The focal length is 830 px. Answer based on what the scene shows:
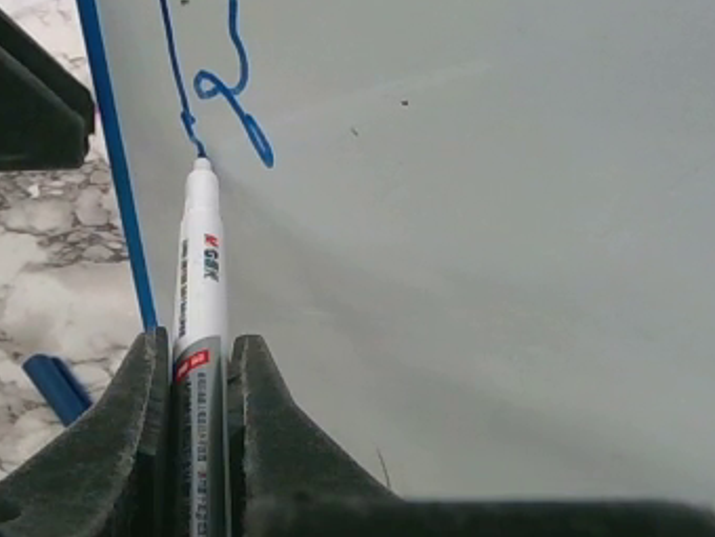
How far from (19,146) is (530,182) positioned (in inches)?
4.40

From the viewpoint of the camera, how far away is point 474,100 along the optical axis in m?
0.159

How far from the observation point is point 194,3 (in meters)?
0.179

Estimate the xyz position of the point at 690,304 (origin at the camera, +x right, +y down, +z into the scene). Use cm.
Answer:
(6.1, 0.6, 16.2)

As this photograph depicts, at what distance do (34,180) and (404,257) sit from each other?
0.878 ft

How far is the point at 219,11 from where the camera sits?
0.176 metres

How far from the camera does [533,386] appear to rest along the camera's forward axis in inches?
7.68

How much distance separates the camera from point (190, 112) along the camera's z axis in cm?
19.8

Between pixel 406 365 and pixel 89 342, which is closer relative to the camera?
pixel 406 365

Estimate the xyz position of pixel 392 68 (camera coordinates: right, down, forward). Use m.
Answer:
(0.006, -0.039, 0.164)

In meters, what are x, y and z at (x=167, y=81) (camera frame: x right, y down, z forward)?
(-0.047, -0.046, 0.196)

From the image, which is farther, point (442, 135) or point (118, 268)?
point (118, 268)

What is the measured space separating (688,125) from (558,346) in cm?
5.9

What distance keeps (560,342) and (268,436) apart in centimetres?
10.0

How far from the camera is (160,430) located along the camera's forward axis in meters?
0.101

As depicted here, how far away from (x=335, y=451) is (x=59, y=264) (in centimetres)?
30.1

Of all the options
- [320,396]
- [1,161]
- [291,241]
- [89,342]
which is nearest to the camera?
[1,161]

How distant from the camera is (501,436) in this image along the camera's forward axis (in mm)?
210

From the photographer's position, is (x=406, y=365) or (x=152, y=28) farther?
(x=406, y=365)

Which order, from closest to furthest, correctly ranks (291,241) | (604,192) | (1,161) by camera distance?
(604,192)
(1,161)
(291,241)

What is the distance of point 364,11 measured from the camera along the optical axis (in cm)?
16.0

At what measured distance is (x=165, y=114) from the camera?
0.203 m

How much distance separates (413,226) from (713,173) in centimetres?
6.2
